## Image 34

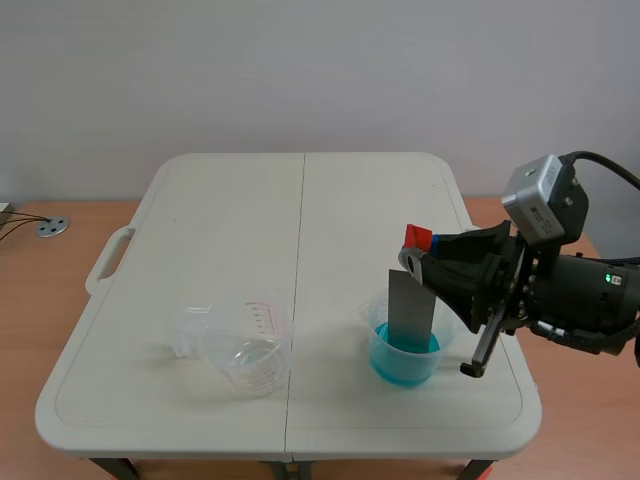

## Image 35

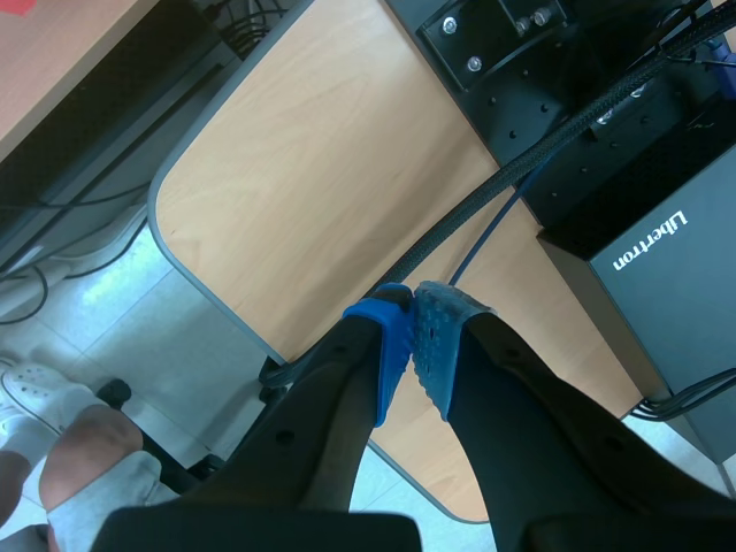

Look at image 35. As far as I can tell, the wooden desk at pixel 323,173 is 338 millimeters from the camera.
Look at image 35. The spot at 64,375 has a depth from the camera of 1107 millimeters.
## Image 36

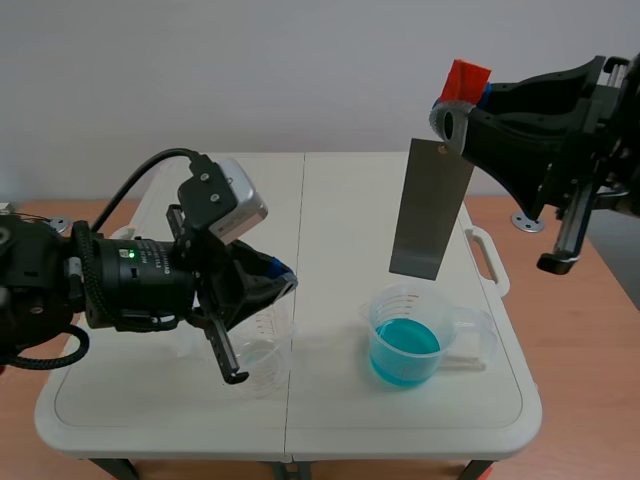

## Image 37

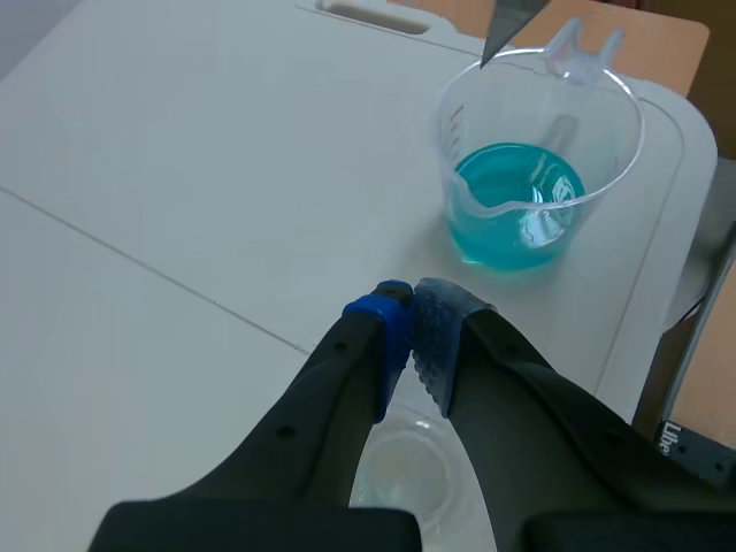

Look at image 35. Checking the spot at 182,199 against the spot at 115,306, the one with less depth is the spot at 182,199.
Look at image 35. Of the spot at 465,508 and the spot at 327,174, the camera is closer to the spot at 327,174.
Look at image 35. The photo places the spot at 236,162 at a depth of 327 millimeters.
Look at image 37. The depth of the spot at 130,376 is 269 millimeters.
